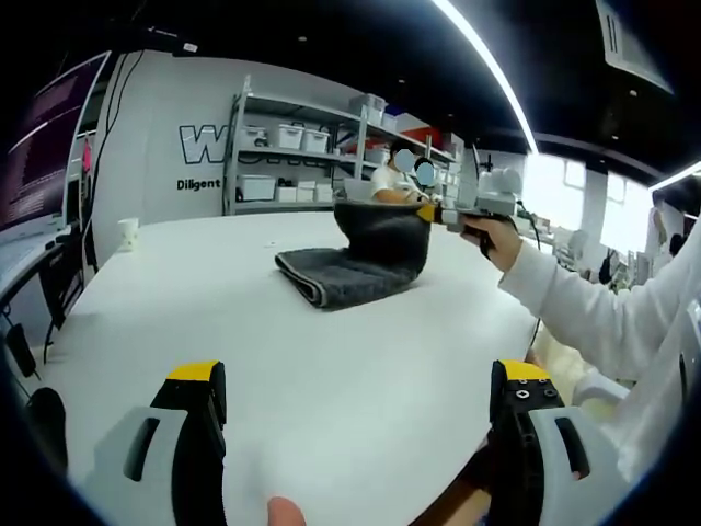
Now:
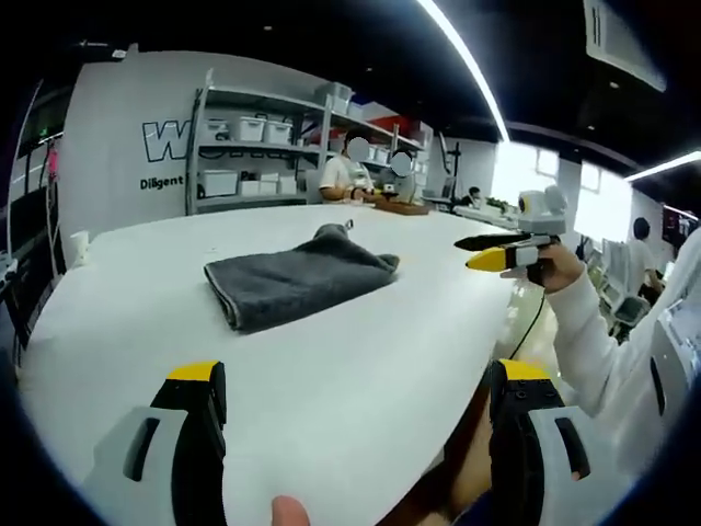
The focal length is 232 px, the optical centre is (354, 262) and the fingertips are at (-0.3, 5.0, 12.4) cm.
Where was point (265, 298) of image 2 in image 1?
[346, 282]
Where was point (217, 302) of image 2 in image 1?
[291, 287]
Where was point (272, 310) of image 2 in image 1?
[352, 292]
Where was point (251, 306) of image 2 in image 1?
[335, 287]
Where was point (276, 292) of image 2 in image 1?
[351, 278]
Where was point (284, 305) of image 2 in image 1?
[362, 288]
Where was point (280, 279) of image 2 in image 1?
[352, 268]
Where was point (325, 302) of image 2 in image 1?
[394, 290]
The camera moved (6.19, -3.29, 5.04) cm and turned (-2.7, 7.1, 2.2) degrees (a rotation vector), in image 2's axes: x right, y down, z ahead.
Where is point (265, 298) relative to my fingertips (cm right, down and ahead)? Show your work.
Same point in image 1: (346, 282)
Lens distortion: too large to triangulate
Depth by eye ≈ 27.9 cm
Right of the camera ≈ -11.4 cm
Down from the camera ≈ 4.6 cm
Offset = (right, down, depth) − fingertips = (-11.4, 4.6, 27.9) − (-0.3, 5.0, 12.4) = (-11.1, -0.4, 15.5) cm
Between the fingers? no
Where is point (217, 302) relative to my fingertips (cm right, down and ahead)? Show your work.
Same point in image 1: (291, 287)
Lens distortion: too large to triangulate
Depth by eye ≈ 30.1 cm
Right of the camera ≈ -20.6 cm
Down from the camera ≈ 6.0 cm
Offset = (right, down, depth) − fingertips = (-20.6, 6.0, 30.1) − (-0.3, 5.0, 12.4) = (-20.3, 1.0, 17.7) cm
Between the fingers? no
